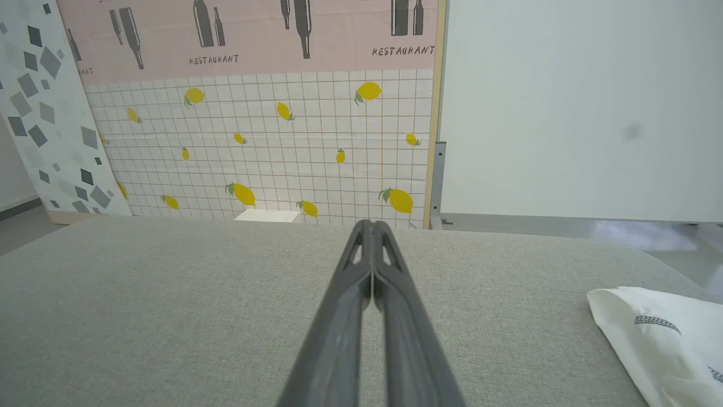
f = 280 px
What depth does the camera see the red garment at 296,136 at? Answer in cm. not in frame
Give me the depth of the surface at 236,48. Answer in cm. 84.7
